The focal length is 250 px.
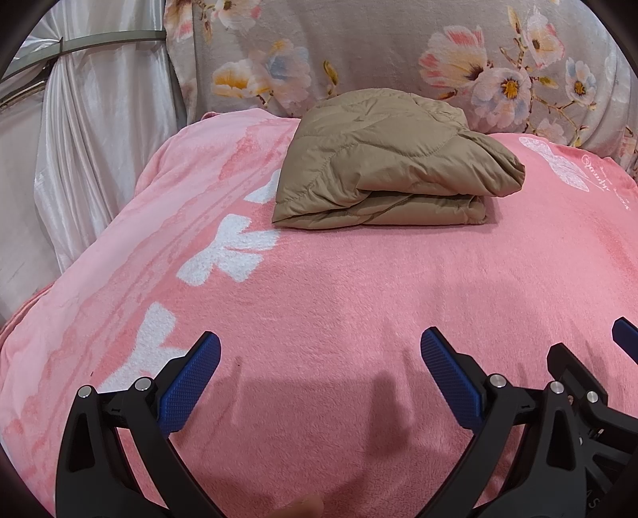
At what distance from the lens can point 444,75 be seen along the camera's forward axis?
15.64 inches

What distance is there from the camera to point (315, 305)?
178 mm

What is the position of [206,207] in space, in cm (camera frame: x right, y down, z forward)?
(-16.9, -7.8, 33.7)

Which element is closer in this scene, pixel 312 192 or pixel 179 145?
pixel 312 192

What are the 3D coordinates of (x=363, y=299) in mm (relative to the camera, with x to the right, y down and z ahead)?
(32, 29, 176)

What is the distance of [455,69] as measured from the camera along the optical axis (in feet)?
1.228

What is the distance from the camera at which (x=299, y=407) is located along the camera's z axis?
12.1cm

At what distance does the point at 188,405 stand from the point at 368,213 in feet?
0.690

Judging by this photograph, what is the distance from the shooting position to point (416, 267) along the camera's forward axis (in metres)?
0.192

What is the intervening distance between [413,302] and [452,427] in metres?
0.093

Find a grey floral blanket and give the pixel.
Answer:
[399,52]

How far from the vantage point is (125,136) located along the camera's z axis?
382 millimetres

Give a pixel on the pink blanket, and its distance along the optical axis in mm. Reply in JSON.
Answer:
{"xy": [339, 287], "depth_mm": 188}

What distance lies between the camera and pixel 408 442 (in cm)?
9.6

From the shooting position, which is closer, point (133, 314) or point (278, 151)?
point (133, 314)

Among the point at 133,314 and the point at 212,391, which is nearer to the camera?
the point at 212,391

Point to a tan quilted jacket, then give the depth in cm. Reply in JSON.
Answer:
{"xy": [391, 167], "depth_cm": 19.5}

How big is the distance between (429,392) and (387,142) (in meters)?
0.204

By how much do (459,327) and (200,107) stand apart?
775mm

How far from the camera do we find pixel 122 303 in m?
0.192
